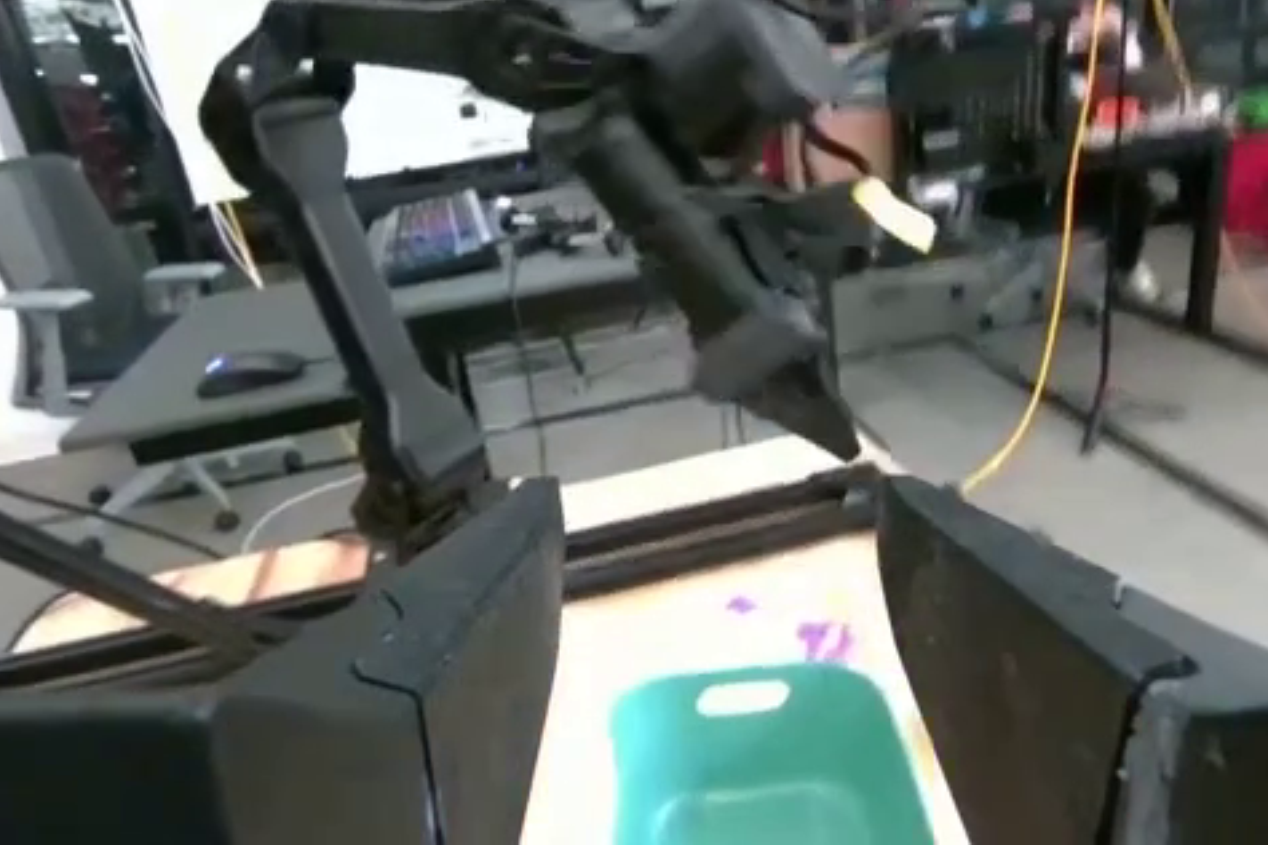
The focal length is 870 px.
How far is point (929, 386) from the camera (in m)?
2.961
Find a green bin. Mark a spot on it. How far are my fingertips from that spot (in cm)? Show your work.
Where the fingertips would meet: at (734, 509), depth ≈ 10.9 cm
Green bin: at (774, 774), depth ≈ 47.3 cm
Ahead = object depth - fingertip depth = 47.3 - 10.9 = 36.4 cm
Right of the fingertips ≈ 5.8 cm
Down from the fingertips ≈ 20.8 cm
Total distance = √(ahead² + right² + down²) = √(36.4² + 5.8² + 20.8²) = 42.3 cm
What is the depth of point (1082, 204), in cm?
267.2
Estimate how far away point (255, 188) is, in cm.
55.6
